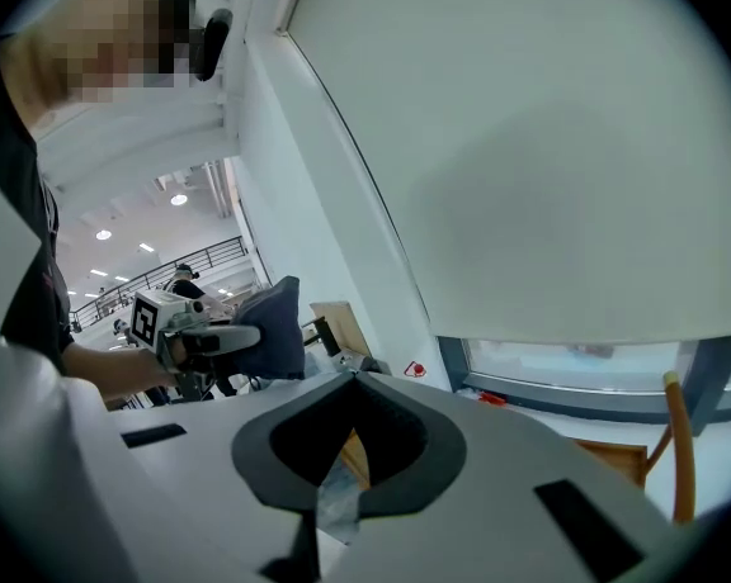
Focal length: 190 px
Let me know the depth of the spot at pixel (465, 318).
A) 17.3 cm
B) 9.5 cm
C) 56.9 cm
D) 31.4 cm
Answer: C
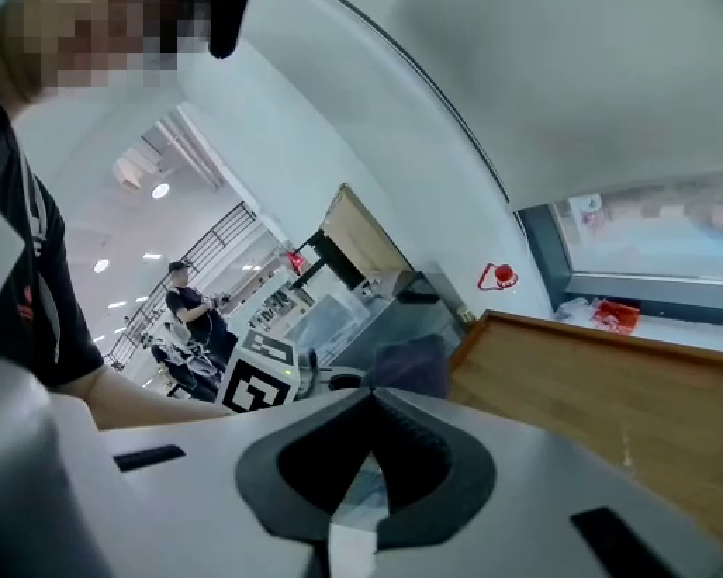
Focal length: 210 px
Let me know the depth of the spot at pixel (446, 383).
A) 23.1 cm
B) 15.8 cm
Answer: A
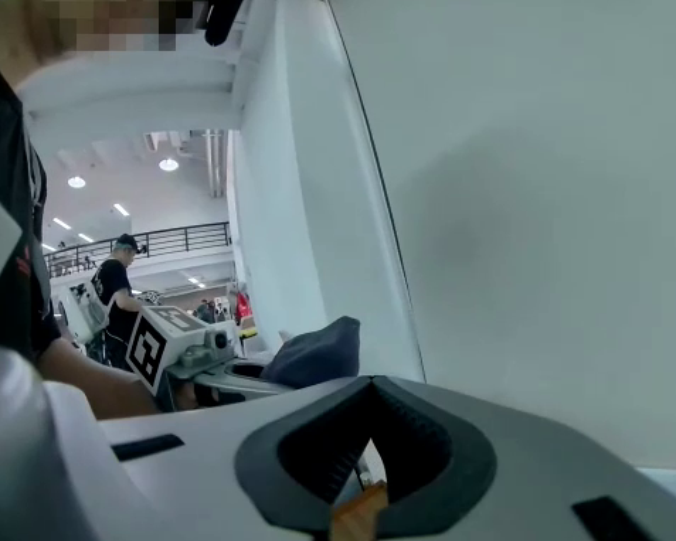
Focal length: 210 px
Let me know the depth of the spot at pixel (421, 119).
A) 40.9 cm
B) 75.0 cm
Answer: A
